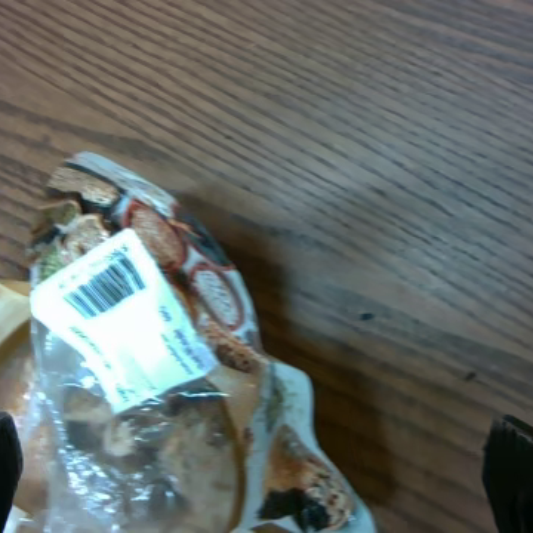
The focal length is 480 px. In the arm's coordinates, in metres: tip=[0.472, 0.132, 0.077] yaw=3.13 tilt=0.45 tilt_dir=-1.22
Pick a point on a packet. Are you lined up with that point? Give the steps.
Packet: at (179, 412)
Spot straight below the gripper: (278, 378)
Offset right in the image ≈ -0.028 m
Offset up in the image ≈ -0.008 m
Image right, in the arm's axes = (cos(yaw), sin(yaw)) = (cos(3.13), sin(3.13)) = (-1.000, 0.012)
Image up, in the arm's axes = (-sin(yaw), cos(yaw)) = (-0.012, -1.000)
Move = offset right * image right + offset up * image up = -0.028 * (-1.000, 0.012) + (-0.008) * (-0.012, -1.000) = (0.028, 0.008) m
Target = tip + move = (0.472, 0.132) + (0.028, 0.008) = (0.500, 0.140) m
Length of the move = sqrt(0.028^2 + 0.008^2) = 0.029 m
Lined up (within 0.02 m)? 0.029 >= 0.02, so no
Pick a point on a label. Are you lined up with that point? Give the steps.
Label: at (107, 304)
Spot straight below the gripper: (278, 378)
Offset right in the image ≈ -0.045 m
Offset up in the image ≈ 0.023 m
Image right, in the arm's axes = (cos(yaw), sin(yaw)) = (cos(3.13), sin(3.13)) = (-1.000, 0.012)
Image up, in the arm's axes = (-sin(yaw), cos(yaw)) = (-0.012, -1.000)
Move = offset right * image right + offset up * image up = -0.045 * (-1.000, 0.012) + 0.023 * (-0.012, -1.000) = (0.045, -0.024) m
Target = tip + move = (0.472, 0.132) + (0.045, -0.024) = (0.517, 0.108) m
Length of the move = sqrt(0.045^2 + (-0.024)^2) = 0.051 m
Lined up (within 0.02 m)? 0.051 >= 0.02, so no
